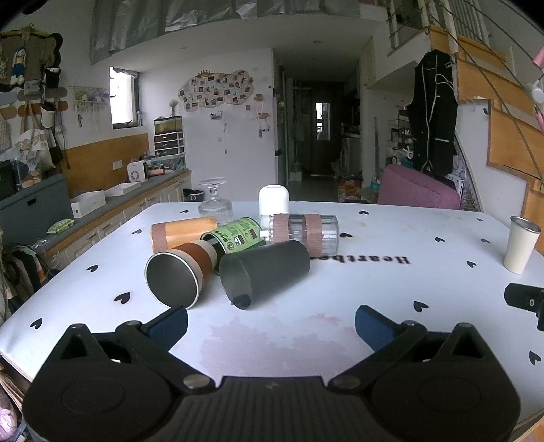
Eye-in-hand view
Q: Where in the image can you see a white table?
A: (306, 340)
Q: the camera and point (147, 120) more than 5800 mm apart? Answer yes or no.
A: no
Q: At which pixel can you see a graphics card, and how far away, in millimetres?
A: no graphics card in this image
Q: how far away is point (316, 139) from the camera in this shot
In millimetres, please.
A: 4235
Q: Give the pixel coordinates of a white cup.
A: (273, 201)
